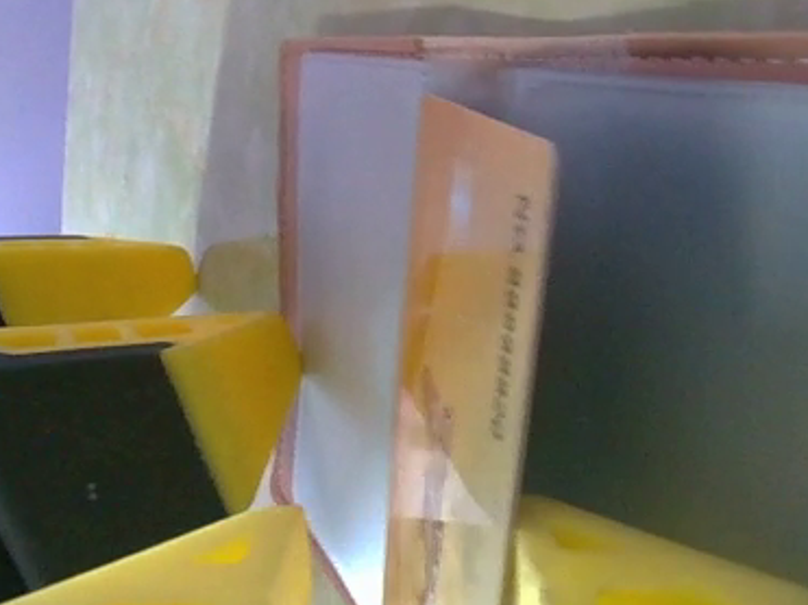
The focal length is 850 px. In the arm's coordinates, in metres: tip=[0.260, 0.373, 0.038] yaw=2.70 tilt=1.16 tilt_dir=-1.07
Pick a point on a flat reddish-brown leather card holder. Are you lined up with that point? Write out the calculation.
Flat reddish-brown leather card holder: at (663, 55)
Spot straight below the gripper: (438, 534)
Error right in the picture ≈ 0.016 m
Error up in the picture ≈ 0.054 m
Picture right, in the arm's axes = (cos(yaw), sin(yaw)) = (cos(2.70), sin(2.70)) = (-0.904, 0.427)
Picture up, in the arm's axes = (-sin(yaw), cos(yaw)) = (-0.427, -0.904)
Move = error right * picture right + error up * picture up = 0.016 * (-0.904, 0.427) + 0.054 * (-0.427, -0.904) = (-0.038, -0.042) m
Target = tip + move = (0.260, 0.373) + (-0.038, -0.042) = (0.222, 0.331) m
Distance to move = sqrt((-0.038)^2 + (-0.042)^2) = 0.057 m
Lined up (within 0.02 m)? 0.057 >= 0.02, so no
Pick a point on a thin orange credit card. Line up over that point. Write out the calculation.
Thin orange credit card: at (469, 379)
Spot straight below the gripper: (438, 534)
Error right in the picture ≈ 0.009 m
Error up in the picture ≈ 0.018 m
Picture right, in the arm's axes = (cos(yaw), sin(yaw)) = (cos(2.70), sin(2.70)) = (-0.904, 0.427)
Picture up, in the arm's axes = (-sin(yaw), cos(yaw)) = (-0.427, -0.904)
Move = error right * picture right + error up * picture up = 0.009 * (-0.904, 0.427) + 0.018 * (-0.427, -0.904) = (-0.016, -0.012) m
Target = tip + move = (0.260, 0.373) + (-0.016, -0.012) = (0.244, 0.361) m
Distance to move = sqrt((-0.016)^2 + (-0.012)^2) = 0.02000 m
Lined up already (within 0.02 m)? 0.02000 >= 0.02, so no
